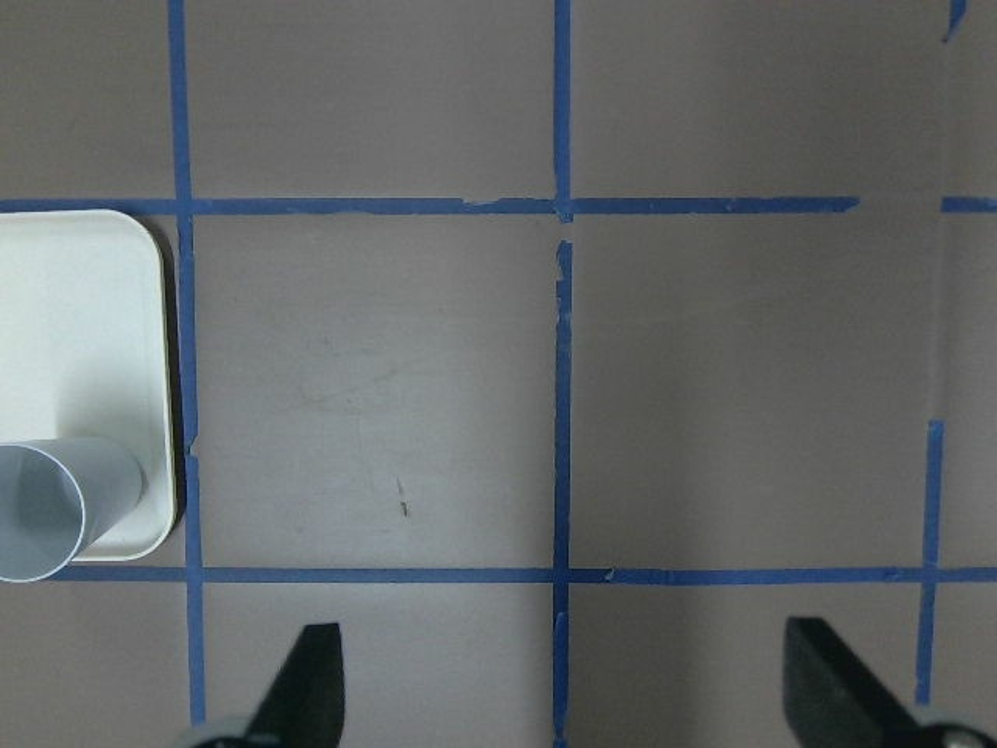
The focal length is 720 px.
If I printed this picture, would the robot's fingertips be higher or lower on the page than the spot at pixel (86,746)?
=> higher
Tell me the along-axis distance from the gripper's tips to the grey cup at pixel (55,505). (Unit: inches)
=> 11.4 inches
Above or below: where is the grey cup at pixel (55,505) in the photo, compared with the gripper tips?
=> above
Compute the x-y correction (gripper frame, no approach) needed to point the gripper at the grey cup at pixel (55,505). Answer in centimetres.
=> 29.9 centimetres left, then 5.8 centimetres down
